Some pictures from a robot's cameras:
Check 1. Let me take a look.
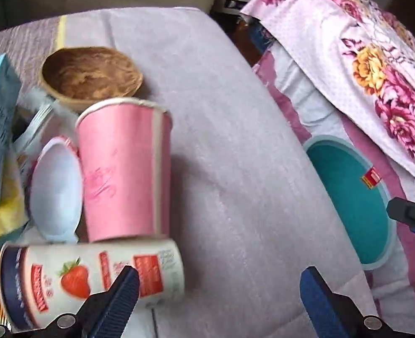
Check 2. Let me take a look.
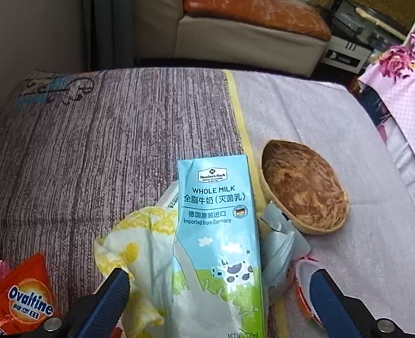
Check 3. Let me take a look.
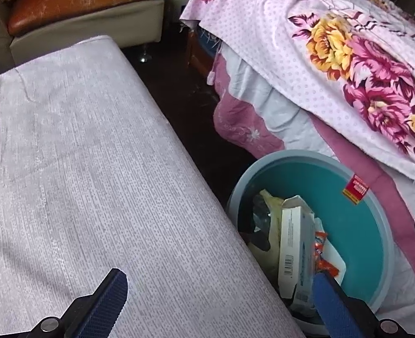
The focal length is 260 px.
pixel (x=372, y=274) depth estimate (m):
0.279
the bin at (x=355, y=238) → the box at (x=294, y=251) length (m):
0.131
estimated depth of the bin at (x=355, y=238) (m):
0.340
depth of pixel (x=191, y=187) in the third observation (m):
0.211
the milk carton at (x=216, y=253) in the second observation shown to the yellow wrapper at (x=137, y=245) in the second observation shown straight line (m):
0.061
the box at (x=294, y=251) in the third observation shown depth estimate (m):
0.291
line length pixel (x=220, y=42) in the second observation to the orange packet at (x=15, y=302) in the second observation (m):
1.039
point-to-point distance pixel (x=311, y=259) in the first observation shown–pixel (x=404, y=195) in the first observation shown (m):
0.353
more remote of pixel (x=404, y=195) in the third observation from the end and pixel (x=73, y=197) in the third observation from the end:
pixel (x=404, y=195) in the third observation from the end
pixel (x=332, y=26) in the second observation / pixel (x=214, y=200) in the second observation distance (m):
1.699
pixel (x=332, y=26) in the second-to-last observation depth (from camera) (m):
1.329
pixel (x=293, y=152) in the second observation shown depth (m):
0.265
